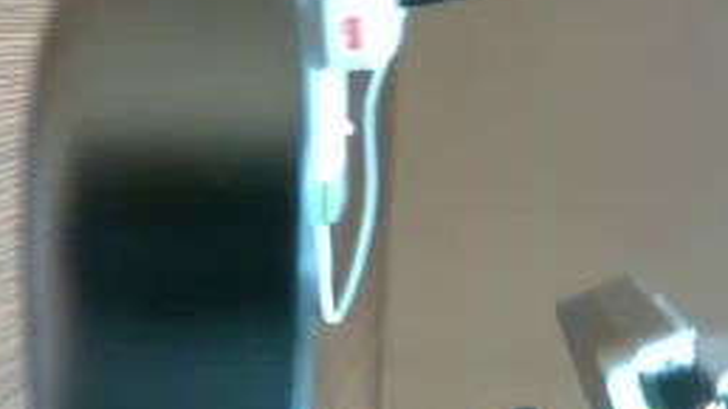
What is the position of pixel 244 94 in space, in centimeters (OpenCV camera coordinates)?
(-0.6, -0.6, 4.8)

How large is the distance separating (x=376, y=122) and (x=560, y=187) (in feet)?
0.640

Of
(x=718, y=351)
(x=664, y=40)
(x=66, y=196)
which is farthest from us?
(x=664, y=40)

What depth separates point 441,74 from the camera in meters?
0.897

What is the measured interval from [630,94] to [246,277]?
2.852 feet

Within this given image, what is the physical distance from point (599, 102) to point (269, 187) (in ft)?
2.843

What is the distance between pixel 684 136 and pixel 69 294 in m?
0.885

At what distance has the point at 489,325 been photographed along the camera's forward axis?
0.929 m

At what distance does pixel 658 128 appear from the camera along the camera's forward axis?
0.880 metres

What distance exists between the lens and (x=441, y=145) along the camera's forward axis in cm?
90.6

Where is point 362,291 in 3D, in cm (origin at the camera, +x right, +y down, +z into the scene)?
(-0.3, 7.7, 80.4)

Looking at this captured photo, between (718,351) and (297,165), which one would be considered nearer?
(297,165)

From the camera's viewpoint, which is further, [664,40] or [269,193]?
[664,40]

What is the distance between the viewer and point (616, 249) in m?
0.903

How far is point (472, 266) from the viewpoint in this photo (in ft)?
3.019

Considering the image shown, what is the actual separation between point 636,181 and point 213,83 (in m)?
0.879

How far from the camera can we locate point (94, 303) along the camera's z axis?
45mm

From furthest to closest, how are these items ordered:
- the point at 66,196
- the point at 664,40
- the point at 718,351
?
the point at 664,40
the point at 718,351
the point at 66,196

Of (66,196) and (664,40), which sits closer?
(66,196)

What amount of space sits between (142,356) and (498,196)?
0.871m

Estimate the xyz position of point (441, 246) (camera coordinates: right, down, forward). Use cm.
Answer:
(7.2, 4.3, 92.0)

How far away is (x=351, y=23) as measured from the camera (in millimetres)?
500

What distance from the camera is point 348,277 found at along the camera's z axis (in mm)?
737
